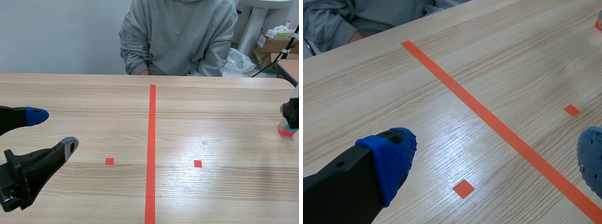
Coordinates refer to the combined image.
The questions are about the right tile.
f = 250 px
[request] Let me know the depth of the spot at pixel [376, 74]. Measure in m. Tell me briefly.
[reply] Measured from the camera, the spot at pixel [376, 74] is 0.47 meters away.
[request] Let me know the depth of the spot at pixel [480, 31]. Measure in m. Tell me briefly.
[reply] Measured from the camera, the spot at pixel [480, 31] is 0.55 meters away.
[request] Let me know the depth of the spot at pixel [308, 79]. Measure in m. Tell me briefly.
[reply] Measured from the camera, the spot at pixel [308, 79] is 0.47 meters away.
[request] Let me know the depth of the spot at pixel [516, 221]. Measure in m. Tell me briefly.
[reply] Measured from the camera, the spot at pixel [516, 221] is 0.28 meters away.
